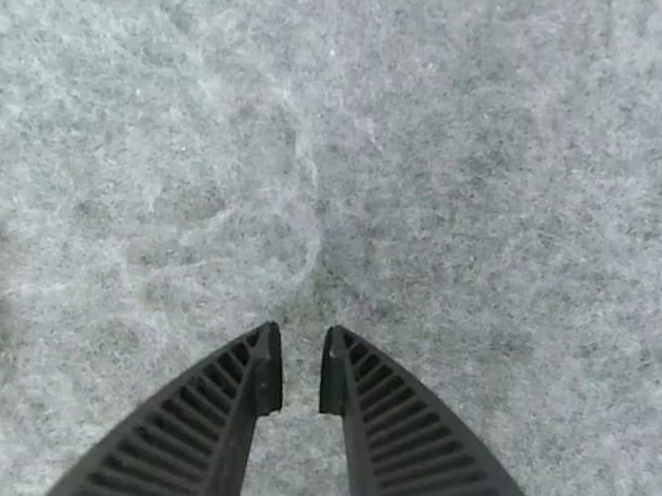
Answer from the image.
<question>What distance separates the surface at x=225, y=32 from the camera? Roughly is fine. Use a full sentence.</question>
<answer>The camera sees the surface at x=225, y=32 at a depth of 7in.</answer>
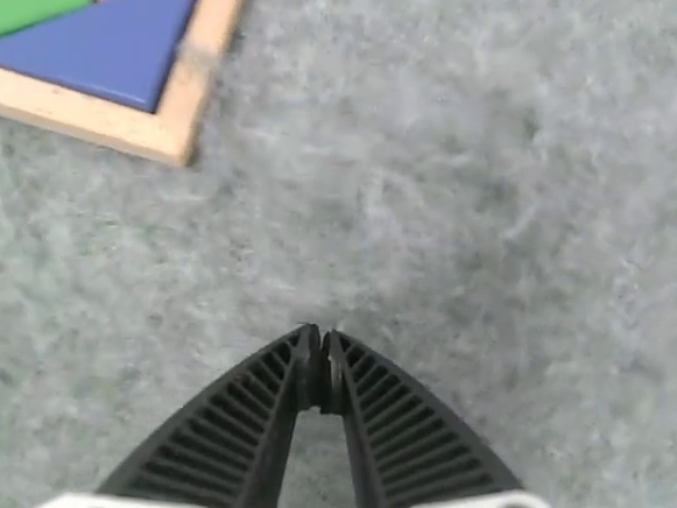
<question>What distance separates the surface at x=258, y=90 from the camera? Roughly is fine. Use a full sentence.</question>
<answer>The camera sees the surface at x=258, y=90 at a depth of 6in.</answer>
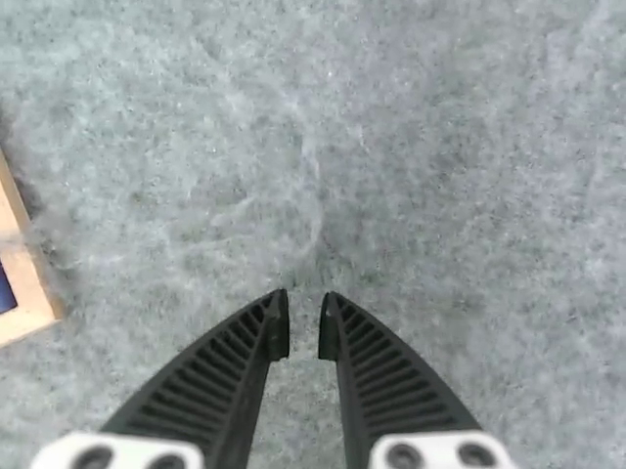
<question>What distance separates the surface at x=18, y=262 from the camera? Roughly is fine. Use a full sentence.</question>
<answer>The camera sees the surface at x=18, y=262 at a depth of 6in.</answer>
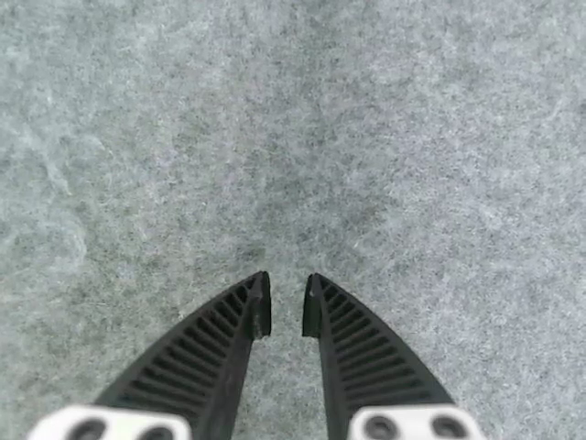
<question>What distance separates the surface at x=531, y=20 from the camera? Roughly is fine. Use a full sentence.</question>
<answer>The camera sees the surface at x=531, y=20 at a depth of 7in.</answer>
